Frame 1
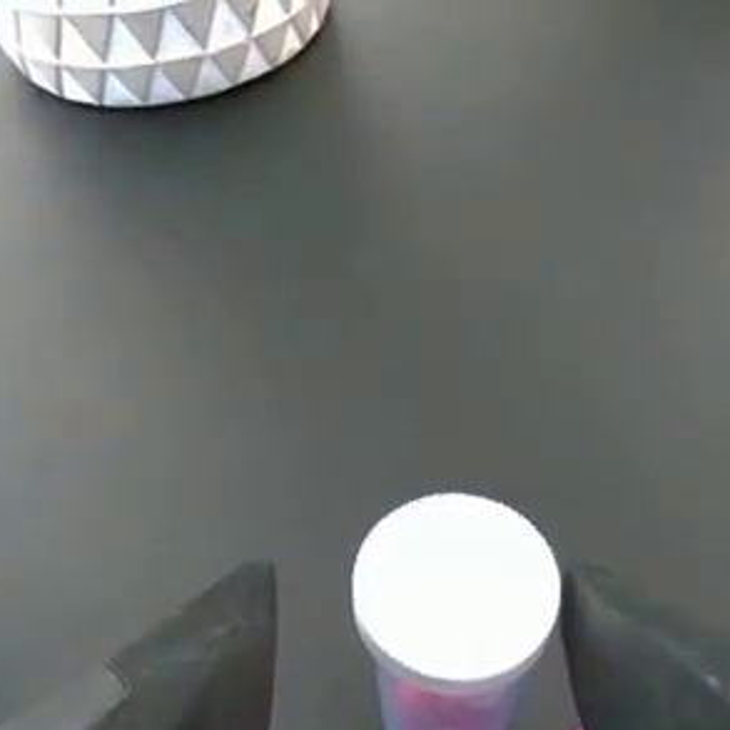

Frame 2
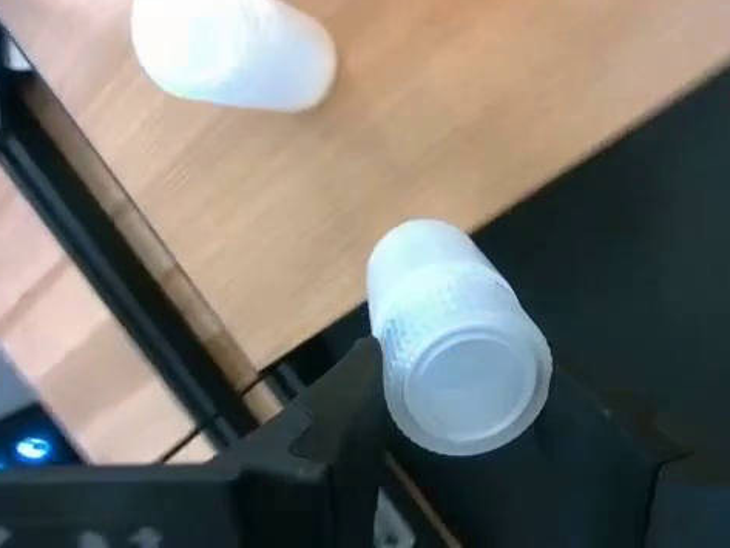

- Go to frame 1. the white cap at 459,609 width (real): 26 mm
